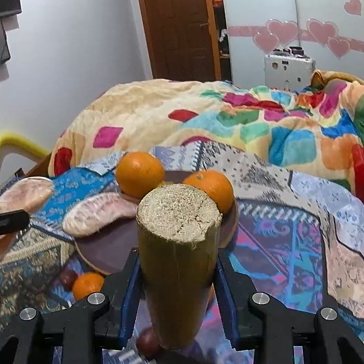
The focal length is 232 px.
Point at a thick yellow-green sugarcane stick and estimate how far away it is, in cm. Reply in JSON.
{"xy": [178, 261], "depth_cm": 8.6}
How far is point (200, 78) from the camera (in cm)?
237.5
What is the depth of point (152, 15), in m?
2.044
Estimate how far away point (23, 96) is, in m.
1.137
